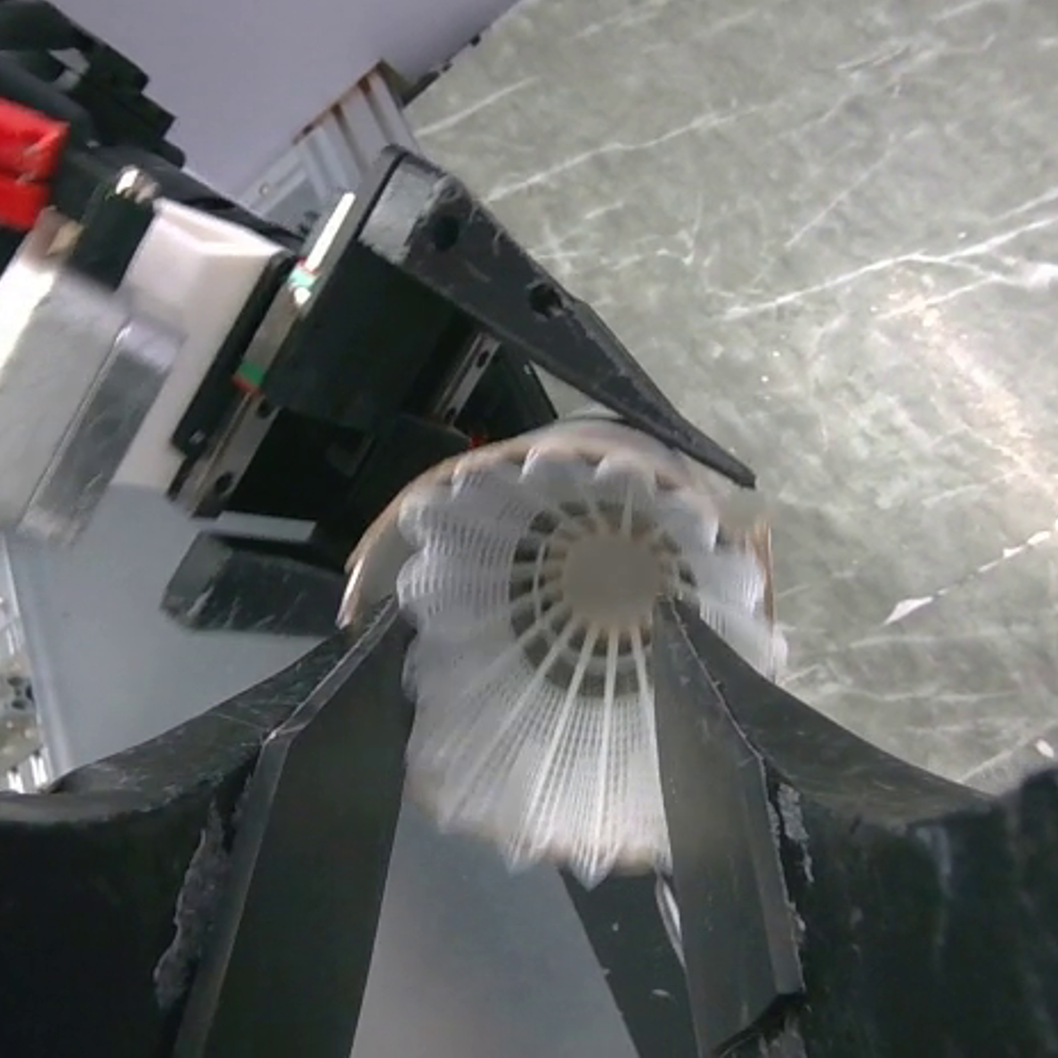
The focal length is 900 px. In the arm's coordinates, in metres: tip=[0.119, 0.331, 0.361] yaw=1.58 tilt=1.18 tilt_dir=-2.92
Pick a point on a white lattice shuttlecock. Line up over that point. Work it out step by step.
White lattice shuttlecock: pixel (548, 543)
Going straight down, the gripper lands at: (875, 698)
Offset right in the picture ≈ 0.001 m
Offset up in the picture ≈ 0.013 m
Picture right, in the arm's axes = (cos(yaw), sin(yaw)) = (cos(1.58), sin(1.58)) = (-0.009, 1.000)
Picture up, in the arm's axes = (-sin(yaw), cos(yaw)) = (-1.000, -0.009)
Move = offset right × picture right + offset up × picture up = 0.001 × (-0.009, 1.000) + 0.013 × (-1.000, -0.009) = (-0.013, 0.001) m
Goal = tip + move = (0.119, 0.331) + (-0.013, 0.001) = (0.106, 0.332) m
Length of the move = √((-0.013)² + 0.001²) = 0.013 m
Lined up already (within 0.02 m)? 0.013 < 0.02, so yes
